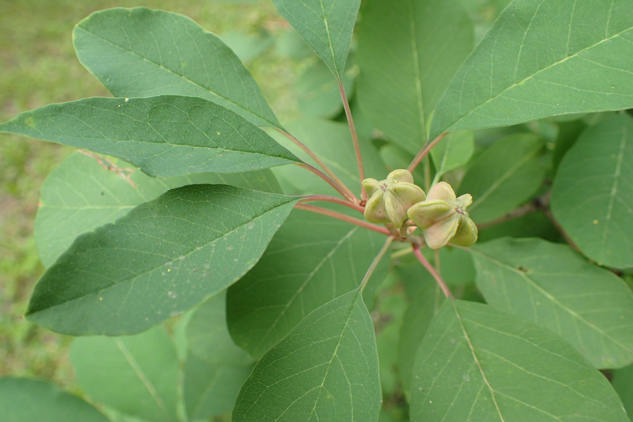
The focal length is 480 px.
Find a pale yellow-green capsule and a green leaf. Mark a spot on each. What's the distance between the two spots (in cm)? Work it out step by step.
Pale yellow-green capsule: pixel (444, 217), depth ≈ 9.6 cm
Green leaf: pixel (157, 260), depth ≈ 8.9 cm
Difference in the image plane ≈ 5.5 cm
Depth difference = 9.6 - 8.9 = 0.7 cm
Total distance = sqrt(difference in the image plane^2 + depth difference^2) = sqrt(5.5^2 + 0.7^2) = 5.5 cm
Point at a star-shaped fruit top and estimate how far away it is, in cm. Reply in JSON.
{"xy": [391, 197], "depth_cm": 10.0}
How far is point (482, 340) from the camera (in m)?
0.111
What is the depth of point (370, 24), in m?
0.143
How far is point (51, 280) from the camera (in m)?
0.083
